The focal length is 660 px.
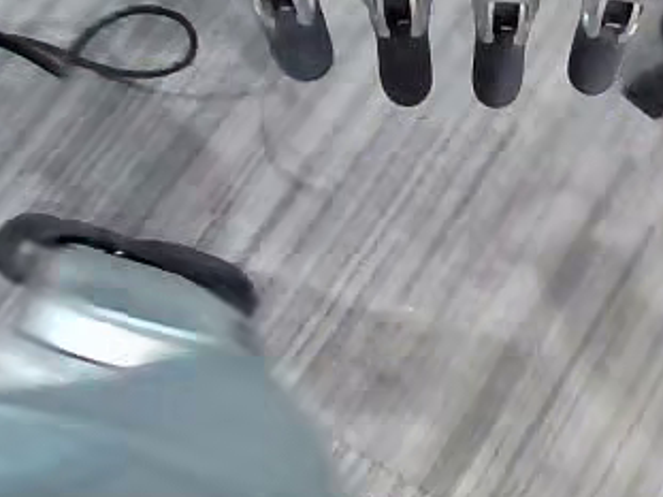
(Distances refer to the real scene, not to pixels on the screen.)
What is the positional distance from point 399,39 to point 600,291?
521 millimetres

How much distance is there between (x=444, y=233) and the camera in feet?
2.01

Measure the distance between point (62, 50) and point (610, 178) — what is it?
493mm

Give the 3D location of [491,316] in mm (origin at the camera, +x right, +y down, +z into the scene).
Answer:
(148, 65, 612)

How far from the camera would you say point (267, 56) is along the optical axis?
614 mm

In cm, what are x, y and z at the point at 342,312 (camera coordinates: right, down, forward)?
(1.1, 5.8, 61.9)

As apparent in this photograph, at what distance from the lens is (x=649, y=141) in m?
0.60

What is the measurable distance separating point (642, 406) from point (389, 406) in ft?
0.81

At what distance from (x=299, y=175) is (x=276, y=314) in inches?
4.91

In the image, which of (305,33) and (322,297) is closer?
(305,33)

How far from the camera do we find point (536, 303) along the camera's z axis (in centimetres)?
61.0

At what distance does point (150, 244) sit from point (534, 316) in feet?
1.13

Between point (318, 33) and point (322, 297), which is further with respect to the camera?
point (322, 297)

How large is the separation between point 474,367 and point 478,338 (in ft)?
0.09

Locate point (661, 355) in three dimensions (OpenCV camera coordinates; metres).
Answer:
(0.319, 0.106, 0.605)

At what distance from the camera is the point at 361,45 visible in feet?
2.02

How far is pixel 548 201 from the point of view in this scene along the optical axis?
1.991ft

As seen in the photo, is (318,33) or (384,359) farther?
(384,359)

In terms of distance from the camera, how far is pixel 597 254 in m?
0.60

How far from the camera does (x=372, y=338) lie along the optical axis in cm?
61.9

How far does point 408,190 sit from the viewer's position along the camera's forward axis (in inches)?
24.19
